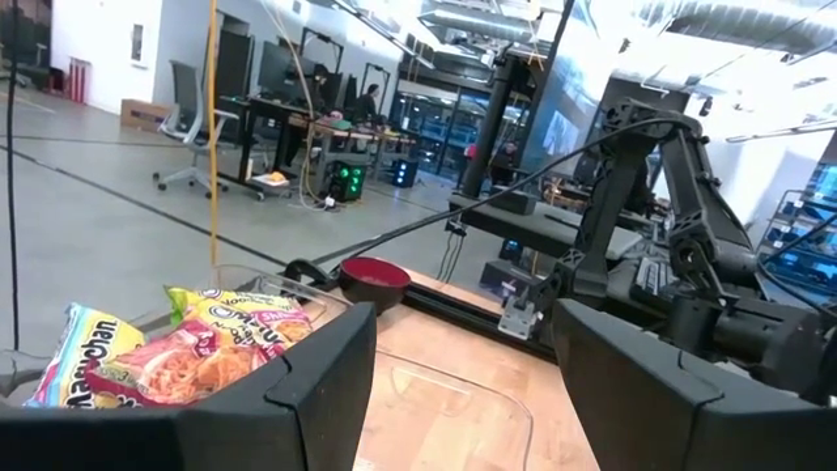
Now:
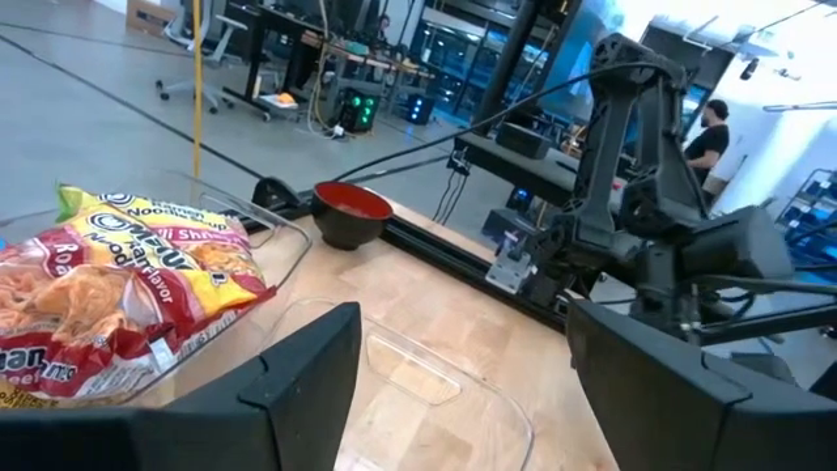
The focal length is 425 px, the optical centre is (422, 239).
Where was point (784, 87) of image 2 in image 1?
[740, 119]
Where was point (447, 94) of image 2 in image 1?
[428, 155]
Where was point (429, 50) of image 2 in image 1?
[408, 118]
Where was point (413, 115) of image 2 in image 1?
[399, 179]
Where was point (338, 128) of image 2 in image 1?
[329, 200]
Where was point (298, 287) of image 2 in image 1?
hidden
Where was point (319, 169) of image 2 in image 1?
[316, 241]
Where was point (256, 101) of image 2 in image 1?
[250, 182]
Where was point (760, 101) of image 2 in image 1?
[721, 134]
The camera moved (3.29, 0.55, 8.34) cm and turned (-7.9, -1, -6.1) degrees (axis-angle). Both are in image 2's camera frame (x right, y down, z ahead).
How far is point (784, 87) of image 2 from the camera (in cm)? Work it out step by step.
Same point in image 1: (740, 119)
Lens distortion: small
With the camera's turn undone = (740, 119) rotated by (7.9, 1, 6.1) degrees = (781, 89)
Parallax in x = 781 - 784 = -3 px, too small to triangulate
Depth: about 441.7 cm
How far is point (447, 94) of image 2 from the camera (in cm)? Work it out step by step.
Same point in image 1: (428, 155)
Lens distortion: small
With the camera's turn undone = (428, 155) rotated by (7.9, 1, 6.1) degrees = (448, 94)
Parallax in x = 448 - 447 = 1 px, too small to triangulate
Depth: about 527.5 cm
